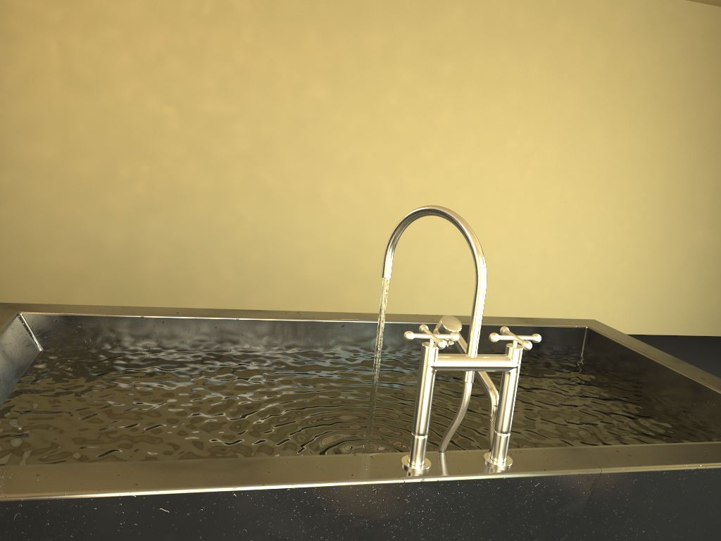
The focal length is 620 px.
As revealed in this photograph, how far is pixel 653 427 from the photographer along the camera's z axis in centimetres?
170

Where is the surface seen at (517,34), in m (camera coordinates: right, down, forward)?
(1.13, -1.62, 4.49)

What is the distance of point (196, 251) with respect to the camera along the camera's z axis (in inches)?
166

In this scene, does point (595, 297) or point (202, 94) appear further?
point (595, 297)

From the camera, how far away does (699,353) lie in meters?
4.88

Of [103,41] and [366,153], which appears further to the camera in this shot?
[366,153]

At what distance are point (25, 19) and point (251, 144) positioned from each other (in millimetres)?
1492

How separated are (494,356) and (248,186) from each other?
3.33 metres

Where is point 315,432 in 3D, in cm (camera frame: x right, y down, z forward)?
(-11, 40, 147)

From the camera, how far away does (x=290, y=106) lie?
419 centimetres

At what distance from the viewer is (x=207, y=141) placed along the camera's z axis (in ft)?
13.5

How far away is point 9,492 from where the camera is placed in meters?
0.92

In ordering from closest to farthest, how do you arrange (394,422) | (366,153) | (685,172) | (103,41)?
1. (394,422)
2. (103,41)
3. (366,153)
4. (685,172)

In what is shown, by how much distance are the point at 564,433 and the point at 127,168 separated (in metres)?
3.31

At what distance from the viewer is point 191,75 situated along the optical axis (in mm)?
3998

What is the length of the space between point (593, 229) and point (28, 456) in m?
4.53

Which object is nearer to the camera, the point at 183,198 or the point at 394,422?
the point at 394,422

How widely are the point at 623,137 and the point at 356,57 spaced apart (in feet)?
7.25

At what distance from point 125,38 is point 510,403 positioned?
11.9 ft

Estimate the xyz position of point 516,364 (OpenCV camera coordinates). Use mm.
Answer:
(280, 186, 1121)

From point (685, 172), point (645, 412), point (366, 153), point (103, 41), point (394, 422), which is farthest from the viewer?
point (685, 172)

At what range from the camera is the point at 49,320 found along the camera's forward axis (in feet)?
5.91

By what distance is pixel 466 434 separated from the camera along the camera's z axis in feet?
5.06
